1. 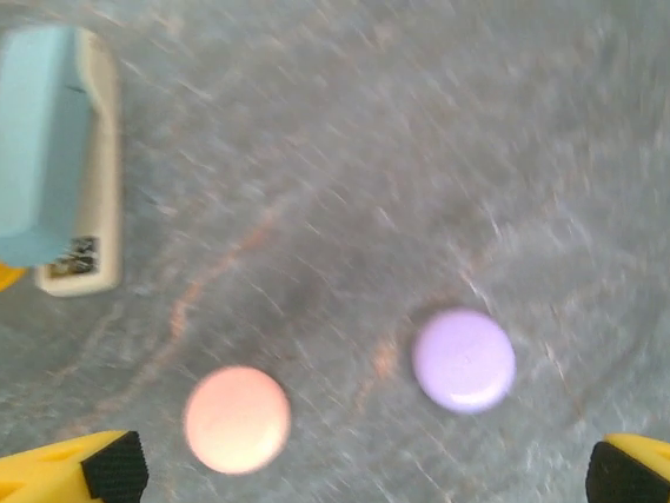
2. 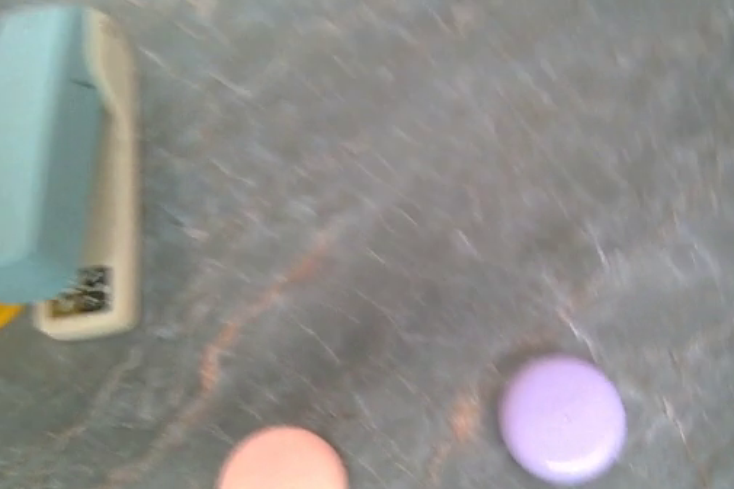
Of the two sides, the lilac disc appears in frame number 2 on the right.
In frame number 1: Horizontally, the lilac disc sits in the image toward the right.
